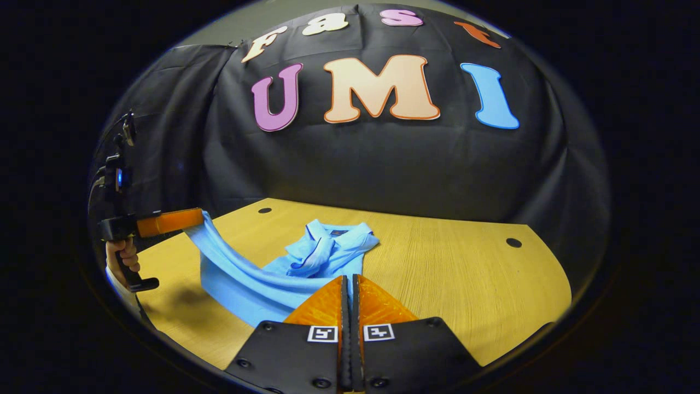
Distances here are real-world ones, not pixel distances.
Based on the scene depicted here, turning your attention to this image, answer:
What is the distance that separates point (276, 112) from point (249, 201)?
49.9 centimetres

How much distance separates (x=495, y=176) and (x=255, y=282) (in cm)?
65.4

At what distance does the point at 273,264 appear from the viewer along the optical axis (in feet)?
0.993

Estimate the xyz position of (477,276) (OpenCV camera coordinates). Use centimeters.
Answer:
(25.3, 16.9, 25.0)

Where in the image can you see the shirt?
[246, 284]

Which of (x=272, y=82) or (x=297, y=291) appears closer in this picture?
(x=297, y=291)

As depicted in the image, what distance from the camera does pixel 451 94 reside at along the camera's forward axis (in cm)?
36.6

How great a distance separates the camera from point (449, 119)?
1.309 ft

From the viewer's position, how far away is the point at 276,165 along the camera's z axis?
0.646m

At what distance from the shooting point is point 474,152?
407 mm

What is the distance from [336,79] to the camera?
1.469 feet

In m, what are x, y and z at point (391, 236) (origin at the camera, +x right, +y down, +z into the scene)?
(0.104, 0.100, 0.434)

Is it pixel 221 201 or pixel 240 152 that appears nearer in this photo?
pixel 240 152

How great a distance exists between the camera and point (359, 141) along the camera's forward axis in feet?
1.680

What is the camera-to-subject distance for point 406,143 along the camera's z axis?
47.0cm

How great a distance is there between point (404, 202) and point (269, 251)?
0.430 meters

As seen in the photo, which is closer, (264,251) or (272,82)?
(264,251)

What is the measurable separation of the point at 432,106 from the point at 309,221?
55.4cm

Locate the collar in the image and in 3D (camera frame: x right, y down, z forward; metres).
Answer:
(333, 243), at (-0.037, 0.102, 0.364)

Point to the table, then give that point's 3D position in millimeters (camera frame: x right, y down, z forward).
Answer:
(465,284), at (212, 175, 237)
